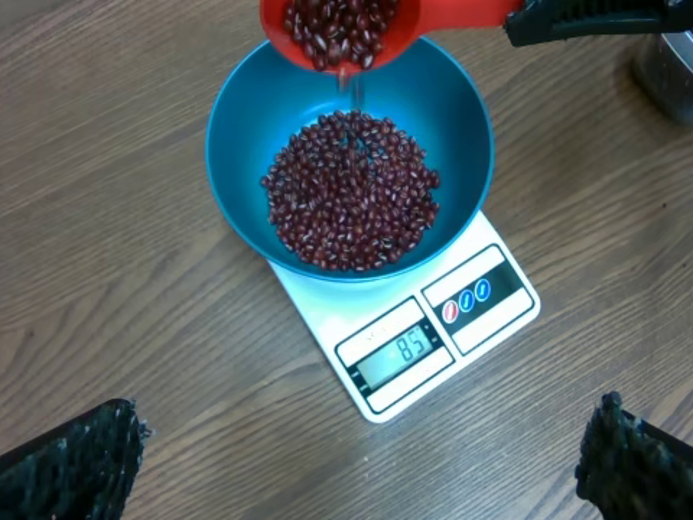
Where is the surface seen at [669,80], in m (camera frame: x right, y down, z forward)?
(0.262, -0.146, 0.364)

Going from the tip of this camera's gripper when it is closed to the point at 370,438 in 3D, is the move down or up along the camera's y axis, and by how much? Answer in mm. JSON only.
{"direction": "down", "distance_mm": 91}

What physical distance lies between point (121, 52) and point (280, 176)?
0.206m

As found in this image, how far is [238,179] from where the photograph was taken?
0.305 meters

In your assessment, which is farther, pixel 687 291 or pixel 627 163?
pixel 627 163

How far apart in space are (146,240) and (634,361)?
1.251ft

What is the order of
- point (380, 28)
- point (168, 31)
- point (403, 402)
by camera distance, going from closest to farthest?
point (380, 28) < point (403, 402) < point (168, 31)

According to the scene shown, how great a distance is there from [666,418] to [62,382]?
1.430 feet

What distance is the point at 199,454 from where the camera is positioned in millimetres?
326

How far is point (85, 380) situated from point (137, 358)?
1.49 inches

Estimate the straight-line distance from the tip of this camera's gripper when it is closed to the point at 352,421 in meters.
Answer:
0.249

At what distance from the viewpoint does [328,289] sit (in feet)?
1.083

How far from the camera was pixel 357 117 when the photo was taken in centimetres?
33.9

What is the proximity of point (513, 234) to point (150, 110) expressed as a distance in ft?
1.025

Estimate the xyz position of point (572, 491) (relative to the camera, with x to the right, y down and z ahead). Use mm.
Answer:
(158, 162, 318)

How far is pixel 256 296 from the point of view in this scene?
1.161ft

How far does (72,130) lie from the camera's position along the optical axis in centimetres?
39.0

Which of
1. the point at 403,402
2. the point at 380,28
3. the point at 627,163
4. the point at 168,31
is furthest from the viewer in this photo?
the point at 168,31

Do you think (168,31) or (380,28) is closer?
(380,28)

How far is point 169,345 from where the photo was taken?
34.5cm

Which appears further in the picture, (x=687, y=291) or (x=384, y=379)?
(x=687, y=291)

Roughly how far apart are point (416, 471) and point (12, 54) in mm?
469

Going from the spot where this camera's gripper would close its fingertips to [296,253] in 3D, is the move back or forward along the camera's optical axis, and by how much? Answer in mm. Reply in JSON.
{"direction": "forward", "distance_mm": 214}

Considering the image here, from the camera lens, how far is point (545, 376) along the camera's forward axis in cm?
33.8

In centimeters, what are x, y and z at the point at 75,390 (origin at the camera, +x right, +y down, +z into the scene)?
(-19.0, 9.2, 33.7)

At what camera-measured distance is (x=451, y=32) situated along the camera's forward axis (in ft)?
1.356

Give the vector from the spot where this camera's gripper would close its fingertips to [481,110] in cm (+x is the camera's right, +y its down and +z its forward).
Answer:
(7.7, -12.3, 18.2)
